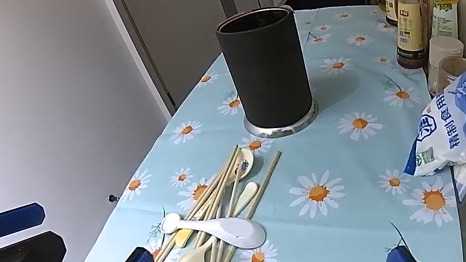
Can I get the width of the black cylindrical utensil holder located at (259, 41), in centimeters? Around 9.9 centimeters
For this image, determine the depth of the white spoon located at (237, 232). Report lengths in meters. Around 0.316 meters
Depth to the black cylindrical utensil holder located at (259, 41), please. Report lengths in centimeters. Around 33.8 centimeters
